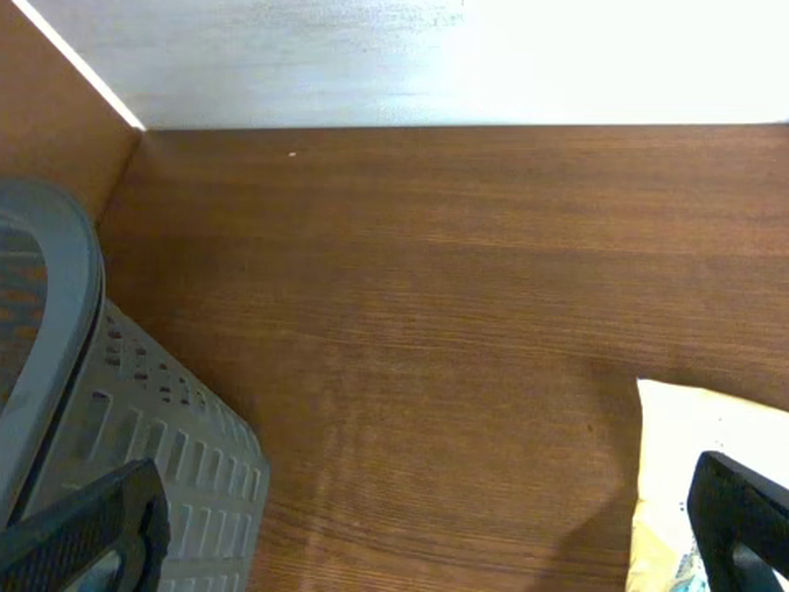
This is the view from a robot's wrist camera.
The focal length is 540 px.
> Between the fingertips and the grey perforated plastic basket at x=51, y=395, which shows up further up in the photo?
the grey perforated plastic basket at x=51, y=395
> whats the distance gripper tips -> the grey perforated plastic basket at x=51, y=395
0.139 meters
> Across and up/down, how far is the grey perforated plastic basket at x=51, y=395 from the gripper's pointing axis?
0.119 meters to the left, then 0.029 meters down
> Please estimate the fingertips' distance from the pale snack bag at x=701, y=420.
0.320 meters
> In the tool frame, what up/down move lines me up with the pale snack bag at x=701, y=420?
0.157 meters down
